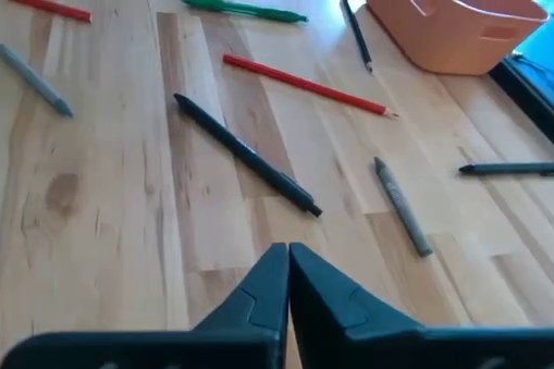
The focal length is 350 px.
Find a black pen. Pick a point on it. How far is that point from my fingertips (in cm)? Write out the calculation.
Where the fingertips would meet: pixel (292, 256), depth ≈ 10.9 cm
Black pen: pixel (274, 175), depth ≈ 24.7 cm
Ahead = object depth - fingertip depth = 24.7 - 10.9 = 13.8 cm
Right of the fingertips ≈ 0.1 cm
Down from the fingertips ≈ -3.3 cm
Straight-line distance = √(ahead² + right² + down²) = √(13.8² + 0.1² + (-3.3)²) = 14.2 cm
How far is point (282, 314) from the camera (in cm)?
6.4
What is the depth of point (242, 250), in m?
0.213
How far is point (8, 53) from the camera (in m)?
0.256
